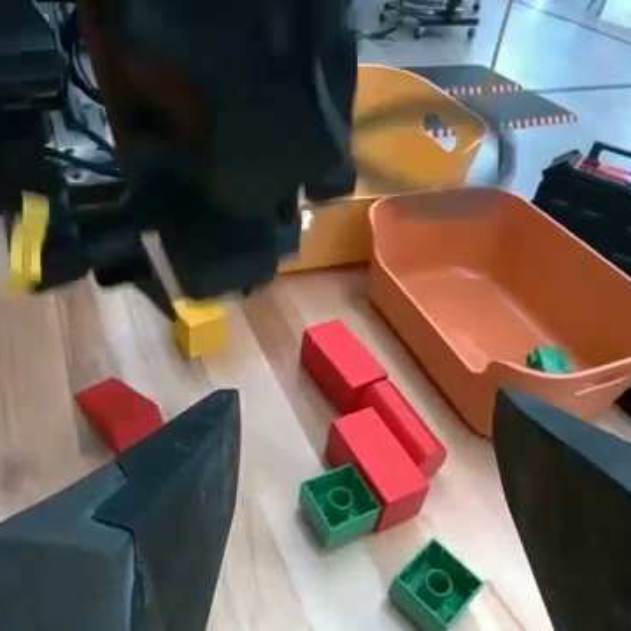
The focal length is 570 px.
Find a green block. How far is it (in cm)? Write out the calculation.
Pixel: (339, 502)
Edges: (324, 476), (355, 537)
Size in pixels = sqrt((355 - 324)^2 + (537 - 476)^2) = 68 px
Real size: about 3.5 cm
Depth = focal length * real size / size in pixels = 570 * 3.5 / 68 = 29.3 cm
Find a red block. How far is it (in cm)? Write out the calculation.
Pixel: (365, 446)
Edges: (340, 417), (410, 516)
Size in pixels = sqrt((410 - 340)^2 + (516 - 417)^2) = 121 px
Real size: about 6.7 cm
Depth = focal length * real size / size in pixels = 570 * 6.7 / 121 = 31.6 cm
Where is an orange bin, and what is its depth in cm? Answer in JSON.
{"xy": [489, 286], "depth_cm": 49.7}
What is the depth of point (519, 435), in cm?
9.2
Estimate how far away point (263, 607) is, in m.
0.276
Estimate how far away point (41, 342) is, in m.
0.395
